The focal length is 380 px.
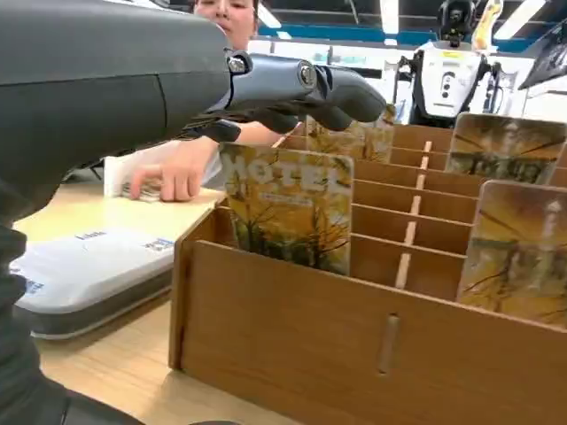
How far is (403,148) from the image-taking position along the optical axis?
0.791ft

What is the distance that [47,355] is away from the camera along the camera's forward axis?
0.568 feet

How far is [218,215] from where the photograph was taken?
0.597 feet

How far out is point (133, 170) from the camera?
0.53 m

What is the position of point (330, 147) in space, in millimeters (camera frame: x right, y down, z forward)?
(27, -38, 223)

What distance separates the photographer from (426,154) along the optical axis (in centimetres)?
22.2

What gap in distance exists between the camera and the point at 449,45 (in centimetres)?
135.3

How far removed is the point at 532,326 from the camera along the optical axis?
12.0 centimetres

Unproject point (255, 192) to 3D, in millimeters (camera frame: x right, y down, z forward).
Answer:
(-11, -7, 144)

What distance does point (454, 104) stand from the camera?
1.33 meters

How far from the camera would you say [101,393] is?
15.6cm
